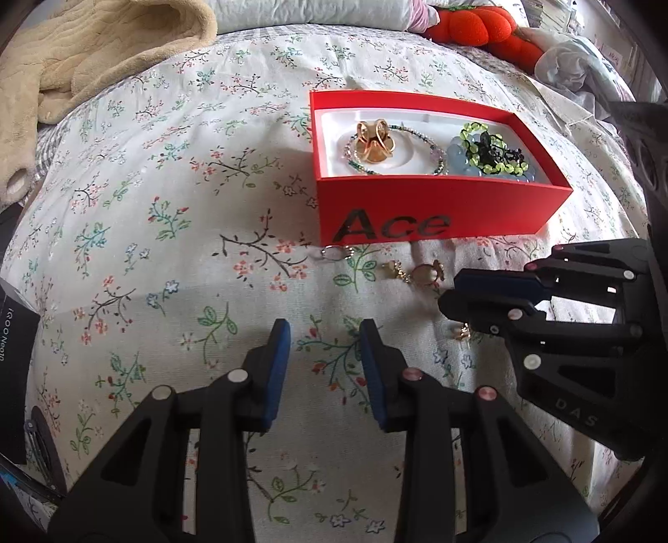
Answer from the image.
Which has more distance from the camera: the spot at x=311, y=220 or the spot at x=162, y=76? The spot at x=162, y=76
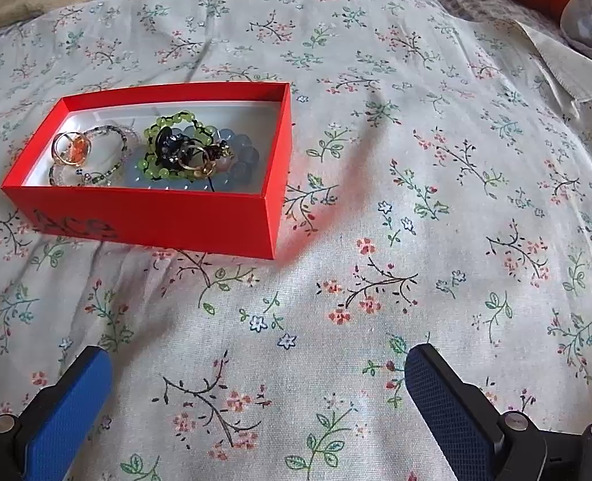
Which has more distance from the camera: the spot at x=159, y=453 or the spot at x=470, y=29? The spot at x=470, y=29
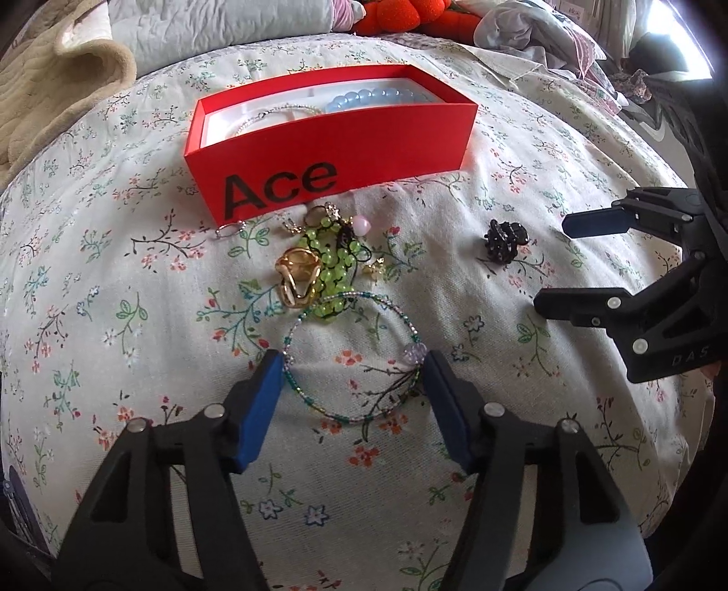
Which has more distance from the camera: the spot at x=539, y=275 or the spot at x=533, y=175? The spot at x=533, y=175
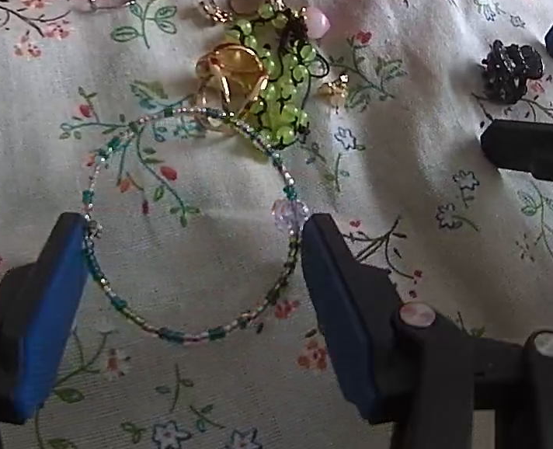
Which has more distance from the camera: the spot at x=210, y=402 or the spot at x=302, y=106? The spot at x=302, y=106
